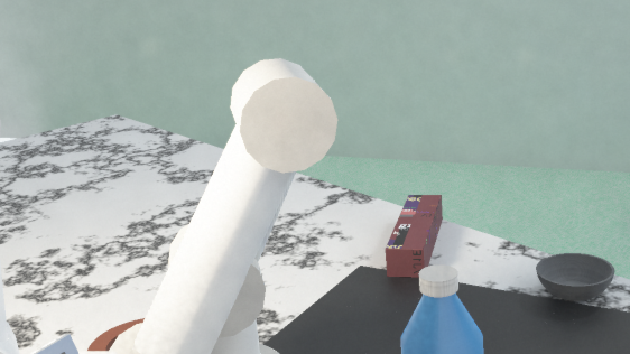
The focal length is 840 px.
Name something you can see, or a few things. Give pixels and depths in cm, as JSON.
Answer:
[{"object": "bowl", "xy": [575, 275], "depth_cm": 100.4}, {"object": "box", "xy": [414, 235], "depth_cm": 108.7}]

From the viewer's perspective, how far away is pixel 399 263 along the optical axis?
106.0cm

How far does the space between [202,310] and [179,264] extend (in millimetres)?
44

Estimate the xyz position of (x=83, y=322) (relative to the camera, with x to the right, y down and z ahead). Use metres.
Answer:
(-0.279, 0.175, 1.037)

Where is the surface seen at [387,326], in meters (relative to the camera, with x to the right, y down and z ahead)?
(0.082, 0.169, 0.951)

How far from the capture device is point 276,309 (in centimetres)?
101.7

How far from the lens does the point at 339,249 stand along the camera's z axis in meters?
1.169

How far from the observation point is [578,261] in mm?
1006

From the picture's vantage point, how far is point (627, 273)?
2777 mm

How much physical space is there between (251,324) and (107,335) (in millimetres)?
249

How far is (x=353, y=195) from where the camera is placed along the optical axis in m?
1.367

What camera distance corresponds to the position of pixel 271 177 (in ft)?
2.412

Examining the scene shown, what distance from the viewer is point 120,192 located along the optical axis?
1.494 meters
